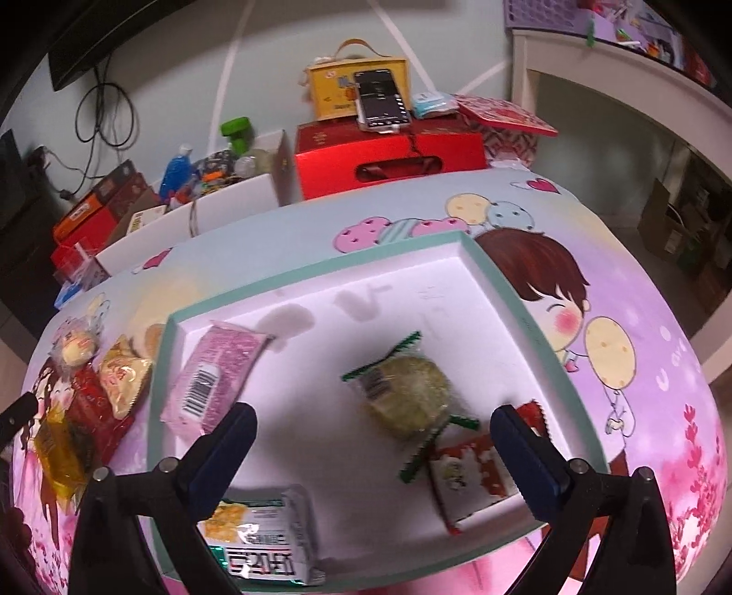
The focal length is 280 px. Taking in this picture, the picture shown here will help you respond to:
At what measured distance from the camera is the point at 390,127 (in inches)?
15.21

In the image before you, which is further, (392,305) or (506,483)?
(392,305)

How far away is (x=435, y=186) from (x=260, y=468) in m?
0.37

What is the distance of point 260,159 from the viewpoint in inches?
16.83

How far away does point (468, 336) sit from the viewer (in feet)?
0.68

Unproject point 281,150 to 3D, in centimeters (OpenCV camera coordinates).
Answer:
(-18.2, -34.9, 47.3)

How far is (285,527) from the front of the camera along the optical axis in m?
0.12

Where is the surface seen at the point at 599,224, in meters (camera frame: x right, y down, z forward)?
(0.308, -0.133, 0.269)

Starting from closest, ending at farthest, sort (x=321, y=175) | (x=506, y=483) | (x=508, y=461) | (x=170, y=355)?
(x=508, y=461) → (x=506, y=483) → (x=170, y=355) → (x=321, y=175)

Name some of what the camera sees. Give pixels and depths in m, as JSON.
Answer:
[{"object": "filled tray", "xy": [526, 316], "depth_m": 0.181}]

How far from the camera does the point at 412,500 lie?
0.470 ft

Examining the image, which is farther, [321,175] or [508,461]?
[321,175]

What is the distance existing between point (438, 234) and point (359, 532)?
0.24 meters

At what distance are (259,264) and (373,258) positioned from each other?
13.6 cm

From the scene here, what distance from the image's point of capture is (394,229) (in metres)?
0.30

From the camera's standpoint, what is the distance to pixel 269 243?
316 mm

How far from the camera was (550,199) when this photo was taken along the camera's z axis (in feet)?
0.99

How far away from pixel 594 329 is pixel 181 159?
31.44 inches
